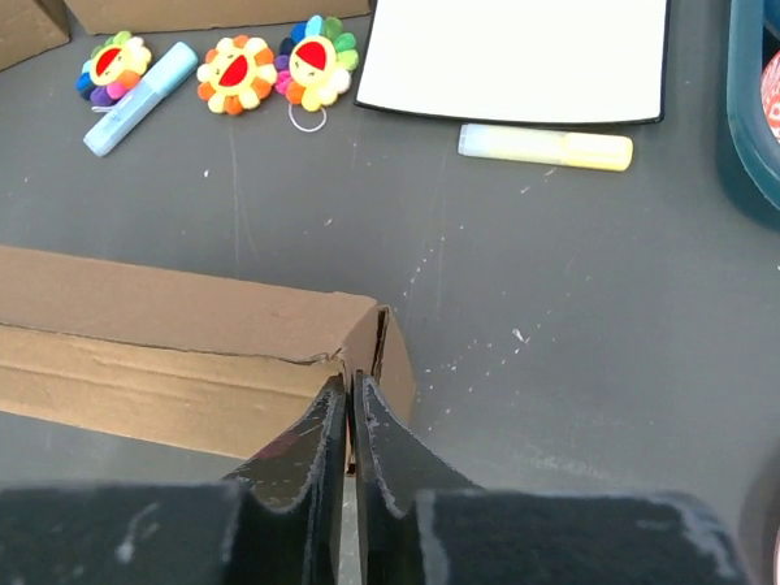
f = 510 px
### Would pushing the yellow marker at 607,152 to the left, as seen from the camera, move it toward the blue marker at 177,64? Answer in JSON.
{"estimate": "yes"}

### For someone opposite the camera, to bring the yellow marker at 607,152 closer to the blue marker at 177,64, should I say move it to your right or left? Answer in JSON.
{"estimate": "right"}

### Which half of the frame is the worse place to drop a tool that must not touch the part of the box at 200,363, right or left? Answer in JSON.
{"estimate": "left"}

